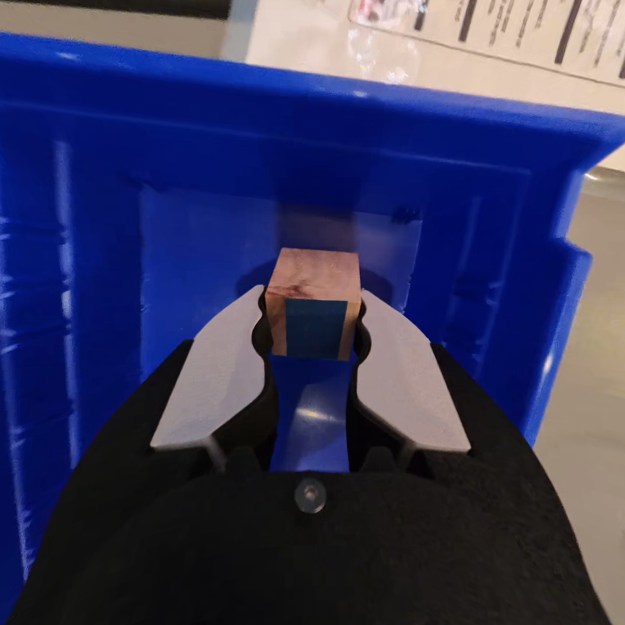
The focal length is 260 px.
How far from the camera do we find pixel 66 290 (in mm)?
133

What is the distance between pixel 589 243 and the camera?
17.1cm

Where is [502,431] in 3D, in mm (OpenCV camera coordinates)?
(47, 29, 64)

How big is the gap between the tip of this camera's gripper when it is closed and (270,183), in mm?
64

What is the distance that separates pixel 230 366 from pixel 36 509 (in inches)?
5.99

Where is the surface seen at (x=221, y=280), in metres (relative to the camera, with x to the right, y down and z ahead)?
(-0.062, -0.022, 0.181)

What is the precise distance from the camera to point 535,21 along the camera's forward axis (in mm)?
149

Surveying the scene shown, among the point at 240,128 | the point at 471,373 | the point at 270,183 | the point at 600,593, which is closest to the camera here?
the point at 240,128

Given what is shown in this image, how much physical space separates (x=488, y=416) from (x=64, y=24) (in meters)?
0.29

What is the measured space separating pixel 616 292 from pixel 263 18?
281mm

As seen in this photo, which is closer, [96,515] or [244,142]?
[96,515]

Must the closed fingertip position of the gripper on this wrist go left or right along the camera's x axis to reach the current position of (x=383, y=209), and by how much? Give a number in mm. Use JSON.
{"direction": "right", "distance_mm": 43}

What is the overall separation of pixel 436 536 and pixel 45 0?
1.004ft

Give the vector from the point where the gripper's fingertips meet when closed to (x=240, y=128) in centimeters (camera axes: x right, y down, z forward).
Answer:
(-2.5, -5.6, -4.8)

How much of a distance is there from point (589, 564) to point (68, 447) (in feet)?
1.31

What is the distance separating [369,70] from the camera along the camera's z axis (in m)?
0.15

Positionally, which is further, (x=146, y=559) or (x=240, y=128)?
(x=240, y=128)

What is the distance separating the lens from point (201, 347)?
3.44 inches

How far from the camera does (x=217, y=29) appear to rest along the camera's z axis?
0.15 meters

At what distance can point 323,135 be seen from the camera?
9.2 centimetres

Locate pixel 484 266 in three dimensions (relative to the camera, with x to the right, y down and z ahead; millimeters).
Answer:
(75, -20, 115)

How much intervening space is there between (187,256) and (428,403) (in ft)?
0.56

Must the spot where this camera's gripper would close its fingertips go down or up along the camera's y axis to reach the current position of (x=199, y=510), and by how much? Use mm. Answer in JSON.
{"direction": "down", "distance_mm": 45}

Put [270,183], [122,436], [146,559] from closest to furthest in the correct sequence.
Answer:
[146,559] → [122,436] → [270,183]

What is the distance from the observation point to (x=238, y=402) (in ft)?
0.23

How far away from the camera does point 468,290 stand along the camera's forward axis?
12.4 cm

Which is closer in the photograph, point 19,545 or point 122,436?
point 122,436
